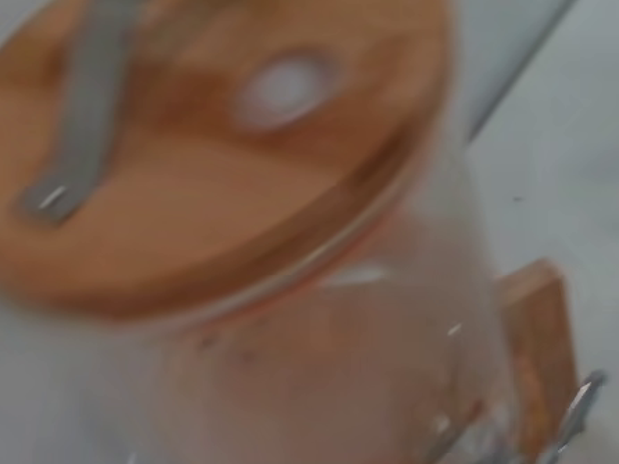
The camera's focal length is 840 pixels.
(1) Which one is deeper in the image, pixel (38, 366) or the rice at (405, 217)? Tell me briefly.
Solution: I can't spot any rice.
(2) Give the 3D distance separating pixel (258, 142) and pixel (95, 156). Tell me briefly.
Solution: distance from pixel (258, 142) to pixel (95, 156) is roughly 47 mm
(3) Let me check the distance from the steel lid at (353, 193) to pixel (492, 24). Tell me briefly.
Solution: I can't find the steel lid in this picture.
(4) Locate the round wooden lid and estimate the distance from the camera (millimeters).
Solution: (208, 100), 231 mm
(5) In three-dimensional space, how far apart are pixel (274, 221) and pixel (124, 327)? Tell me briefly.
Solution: The 3D distance between pixel (274, 221) and pixel (124, 327) comes to 46 mm.
